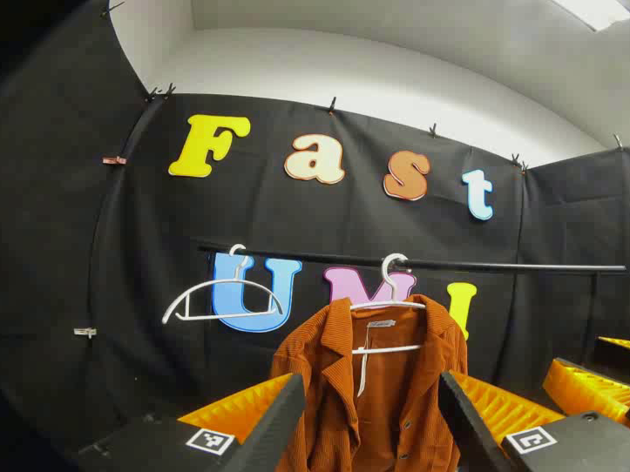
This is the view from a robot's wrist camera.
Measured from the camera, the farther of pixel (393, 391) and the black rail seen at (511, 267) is pixel (393, 391).
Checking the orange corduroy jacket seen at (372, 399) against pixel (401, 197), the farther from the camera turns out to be pixel (401, 197).
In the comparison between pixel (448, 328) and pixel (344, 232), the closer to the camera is pixel (448, 328).
